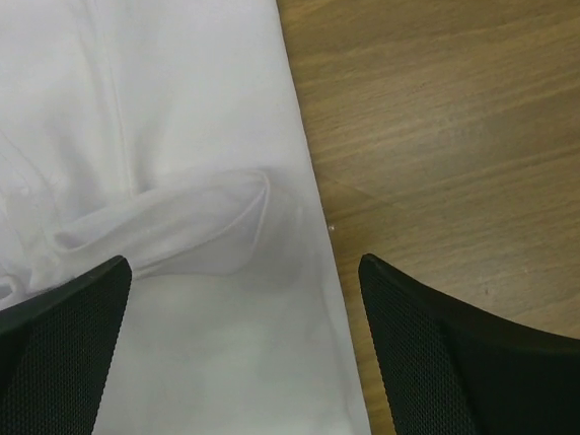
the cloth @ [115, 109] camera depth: 20.6 cm
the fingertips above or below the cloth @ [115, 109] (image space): below
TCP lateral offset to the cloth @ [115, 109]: left 6.8 cm
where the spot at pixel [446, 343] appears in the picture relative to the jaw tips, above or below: below
